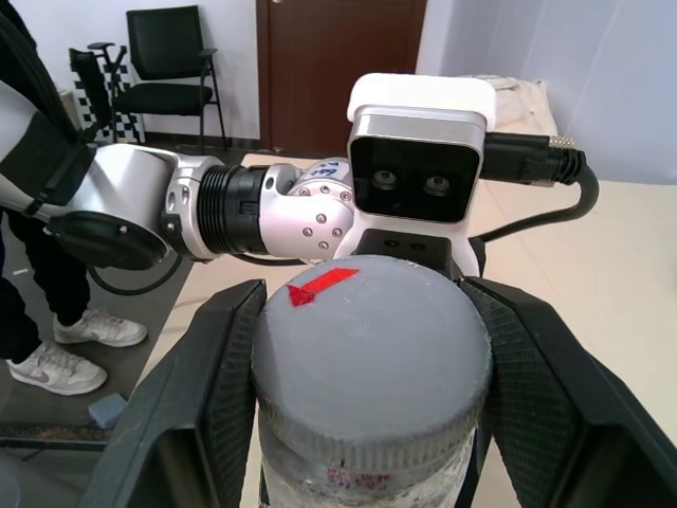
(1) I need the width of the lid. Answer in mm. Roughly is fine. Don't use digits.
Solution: Forty-five millimetres
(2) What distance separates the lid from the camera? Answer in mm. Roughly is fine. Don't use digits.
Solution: Seventy-six millimetres
